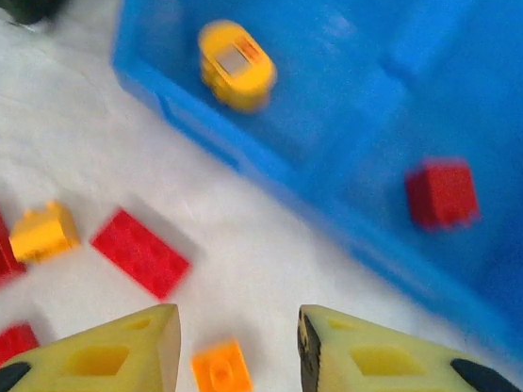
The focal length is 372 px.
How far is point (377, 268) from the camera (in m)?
0.242
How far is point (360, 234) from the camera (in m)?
0.221
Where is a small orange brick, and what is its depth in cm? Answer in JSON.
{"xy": [221, 371], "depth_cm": 22.4}
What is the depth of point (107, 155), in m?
0.280
